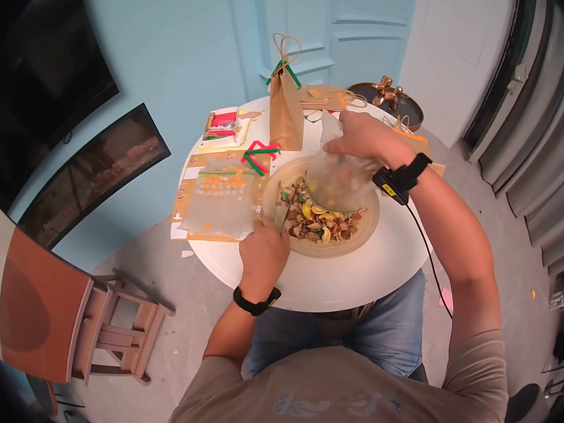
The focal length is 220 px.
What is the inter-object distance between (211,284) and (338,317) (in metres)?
0.685

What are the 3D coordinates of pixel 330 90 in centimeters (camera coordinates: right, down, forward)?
(21.3, -54.2, 84.9)

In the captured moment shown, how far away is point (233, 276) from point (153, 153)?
85.2cm

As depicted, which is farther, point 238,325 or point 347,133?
point 238,325

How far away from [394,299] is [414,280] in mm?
85

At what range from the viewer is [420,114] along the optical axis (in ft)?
3.413

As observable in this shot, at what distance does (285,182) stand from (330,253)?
0.750ft

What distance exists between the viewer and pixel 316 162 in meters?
0.461

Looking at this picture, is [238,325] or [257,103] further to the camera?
[257,103]

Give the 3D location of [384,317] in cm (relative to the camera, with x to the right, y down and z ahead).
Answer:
(29.2, 31.0, 52.5)

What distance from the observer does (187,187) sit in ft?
2.119

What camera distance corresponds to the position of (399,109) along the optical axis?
1079 millimetres

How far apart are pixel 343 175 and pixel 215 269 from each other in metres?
0.376

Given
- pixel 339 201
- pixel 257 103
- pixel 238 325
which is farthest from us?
pixel 257 103

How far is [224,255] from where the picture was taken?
1.711 ft

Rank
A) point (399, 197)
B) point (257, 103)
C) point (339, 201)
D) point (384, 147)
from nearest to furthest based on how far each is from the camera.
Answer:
point (384, 147) → point (399, 197) → point (339, 201) → point (257, 103)

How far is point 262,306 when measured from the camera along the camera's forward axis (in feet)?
1.307

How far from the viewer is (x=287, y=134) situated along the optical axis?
25.59 inches

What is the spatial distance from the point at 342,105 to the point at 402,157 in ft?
2.095

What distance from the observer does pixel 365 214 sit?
516 millimetres

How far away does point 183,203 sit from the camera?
62.3 cm

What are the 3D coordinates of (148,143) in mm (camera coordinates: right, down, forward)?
(-678, -338, 902)

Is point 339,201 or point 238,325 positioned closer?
point 238,325
